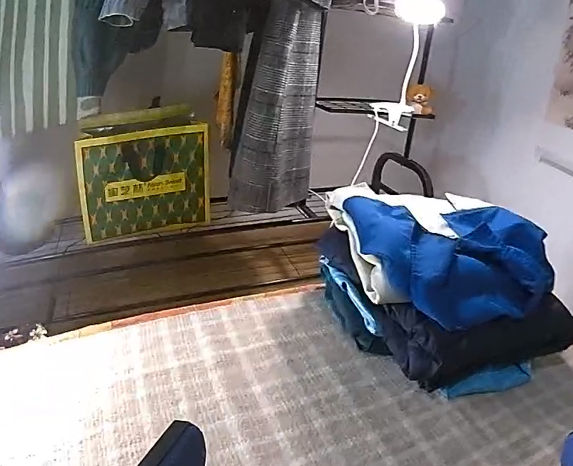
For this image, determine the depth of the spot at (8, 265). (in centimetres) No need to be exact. 101 centimetres
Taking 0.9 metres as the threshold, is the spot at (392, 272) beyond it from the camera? no
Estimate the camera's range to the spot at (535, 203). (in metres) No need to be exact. 1.29 metres
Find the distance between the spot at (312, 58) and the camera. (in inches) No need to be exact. 39 inches
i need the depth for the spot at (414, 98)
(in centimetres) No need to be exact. 123 centimetres
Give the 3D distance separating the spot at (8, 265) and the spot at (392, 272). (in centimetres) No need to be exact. 102 centimetres
